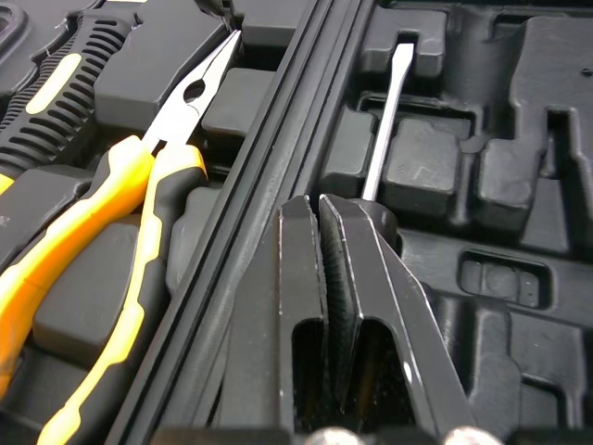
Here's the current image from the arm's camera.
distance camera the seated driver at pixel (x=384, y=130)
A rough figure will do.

About 13 cm

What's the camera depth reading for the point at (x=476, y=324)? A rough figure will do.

About 9 cm

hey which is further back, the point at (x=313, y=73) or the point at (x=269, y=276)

The point at (x=313, y=73)

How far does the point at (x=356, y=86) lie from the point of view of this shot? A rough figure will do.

About 14 cm

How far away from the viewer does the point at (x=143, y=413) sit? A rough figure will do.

About 9 cm

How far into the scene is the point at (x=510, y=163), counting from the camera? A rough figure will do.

About 11 cm

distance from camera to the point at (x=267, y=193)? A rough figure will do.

About 11 cm

